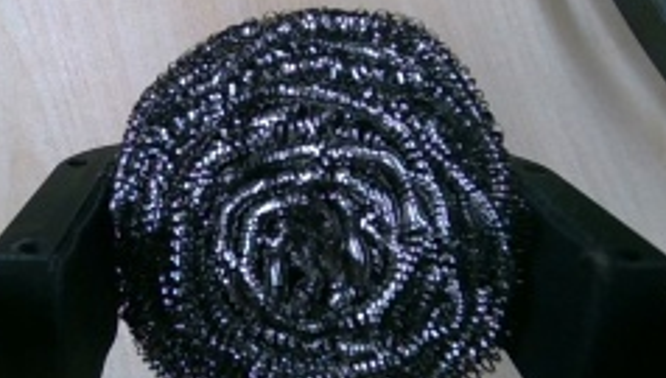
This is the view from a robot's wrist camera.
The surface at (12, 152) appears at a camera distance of 16.4 cm.
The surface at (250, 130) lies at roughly 6.5 cm from the camera.
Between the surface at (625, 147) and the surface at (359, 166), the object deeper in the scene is the surface at (625, 147).
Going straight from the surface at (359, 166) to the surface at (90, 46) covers 12.9 cm.
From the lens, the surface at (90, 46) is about 16.5 cm away.
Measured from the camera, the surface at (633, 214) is 17.0 cm away.
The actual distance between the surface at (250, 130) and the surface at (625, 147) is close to 13.4 cm.
